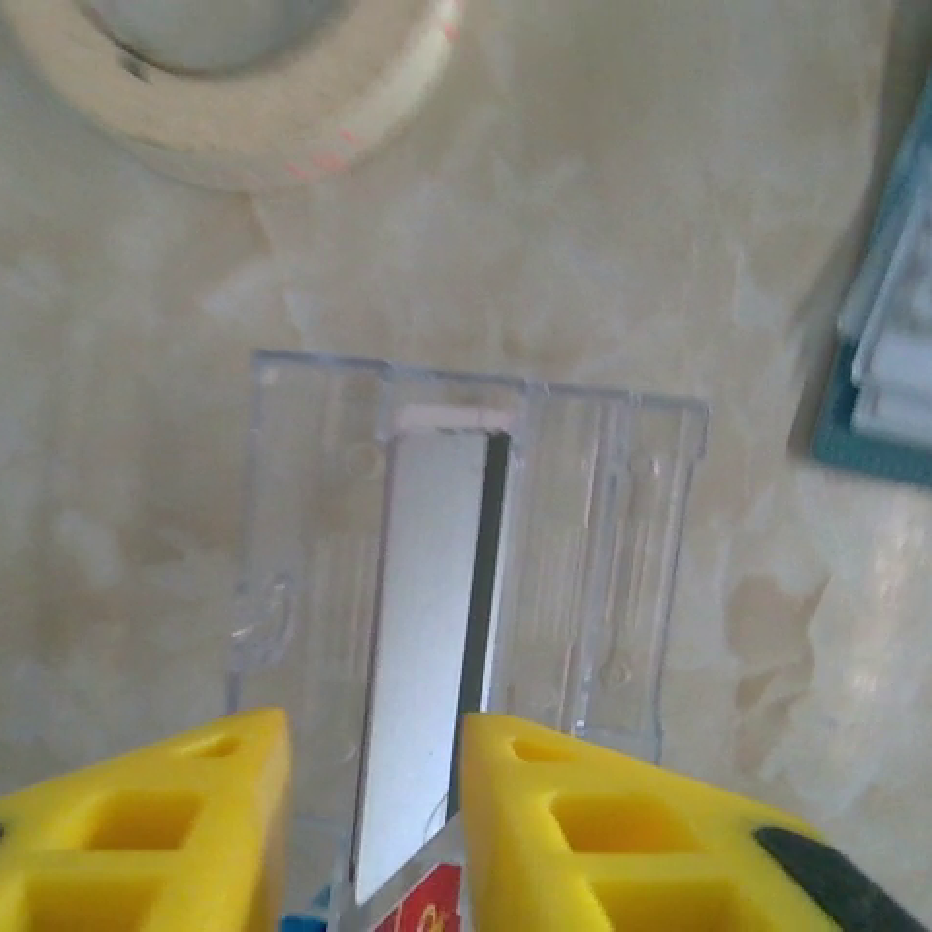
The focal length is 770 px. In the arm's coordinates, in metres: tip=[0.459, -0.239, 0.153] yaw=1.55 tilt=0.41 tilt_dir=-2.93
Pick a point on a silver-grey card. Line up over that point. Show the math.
Silver-grey card: pixel (430, 622)
Where the gripper would land: (398, 655)
Offset right in the picture: about 0.005 m
Offset up in the picture: about 0.002 m
Picture right, in the arm's axes = (cos(yaw), sin(yaw)) = (cos(1.55), sin(1.55)) = (0.021, 1.000)
Picture up, in the arm's axes = (-sin(yaw), cos(yaw)) = (-1.000, 0.021)
Move = offset right * picture right + offset up * picture up = 0.005 * (0.021, 1.000) + 0.002 * (-1.000, 0.021) = (-0.002, 0.005) m
Target = tip + move = (0.459, -0.239) + (-0.002, 0.005) = (0.457, -0.234) m
Distance to move = sqrt((-0.002)^2 + 0.005^2) = 0.005 m
Lined up already (within 0.02 m)? 0.005 < 0.02, so yes
